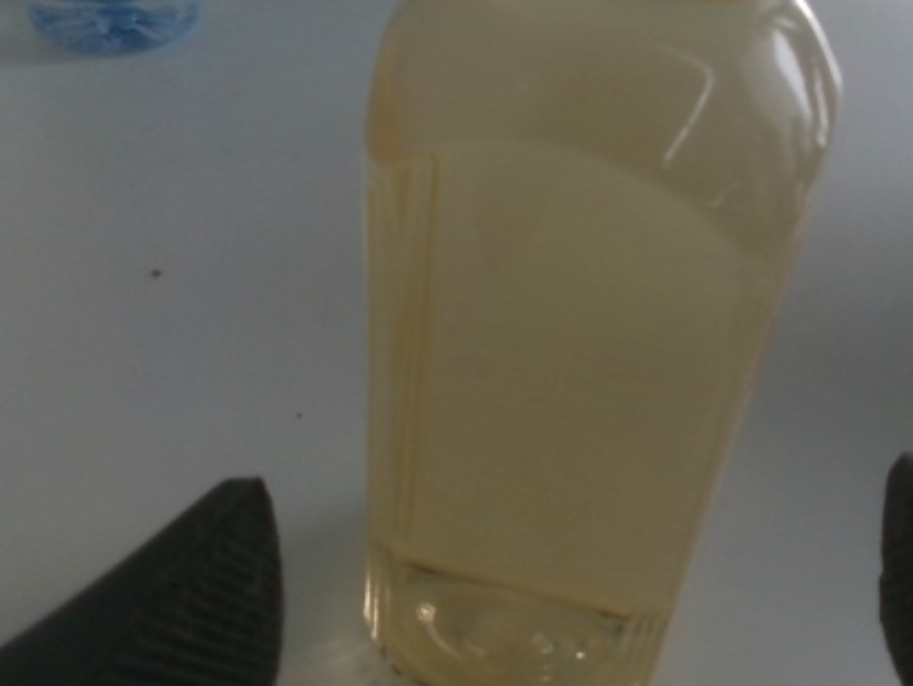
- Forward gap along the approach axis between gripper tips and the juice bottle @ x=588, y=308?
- The juice bottle @ x=588, y=308: 0.03 metres.
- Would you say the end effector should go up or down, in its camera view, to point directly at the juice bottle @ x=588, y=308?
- I'd say up.
